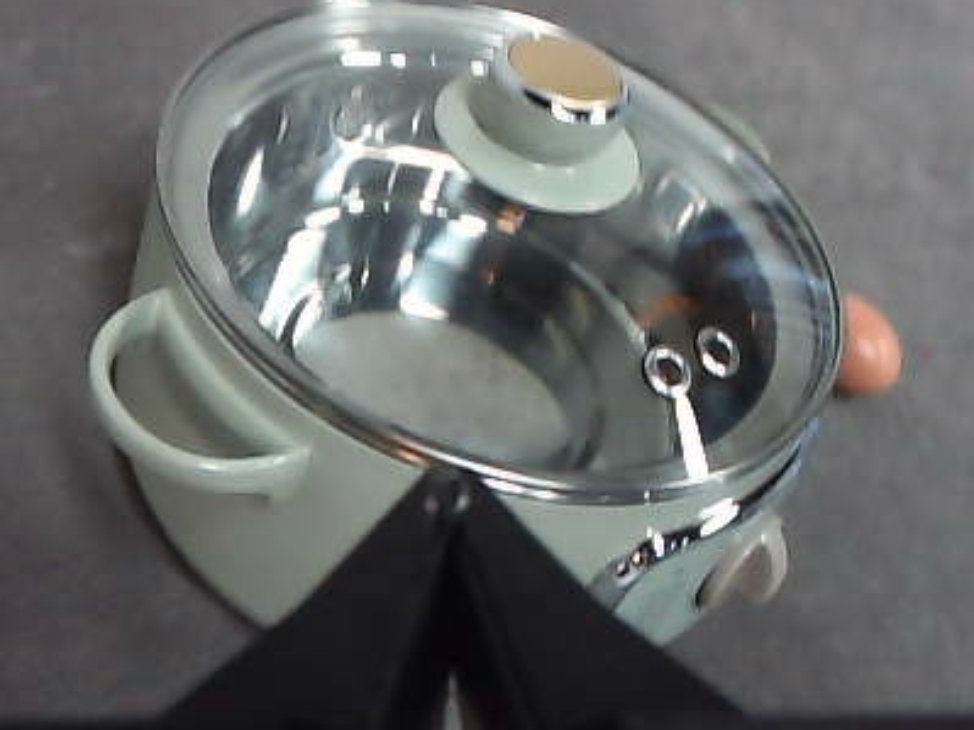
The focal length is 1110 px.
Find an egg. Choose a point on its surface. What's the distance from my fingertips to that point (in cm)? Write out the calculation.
Where the fingertips would meet: pixel (447, 505), depth: about 13.3 cm
Egg: pixel (872, 352), depth: about 54.8 cm
Forward = object depth - fingertip depth = 54.8 - 13.3 = 41.5 cm
Right of the fingertips: about 21.0 cm
Down from the fingertips: about 0.8 cm
Straight-line distance = sqrt(forward^2 + right^2 + down^2) = sqrt(41.5^2 + 21.0^2 + 0.8^2) = 46.5 cm
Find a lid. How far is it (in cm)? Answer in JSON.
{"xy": [465, 245], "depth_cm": 48.6}
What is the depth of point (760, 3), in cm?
86.1
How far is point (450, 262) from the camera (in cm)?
49.3
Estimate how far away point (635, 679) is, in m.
0.083
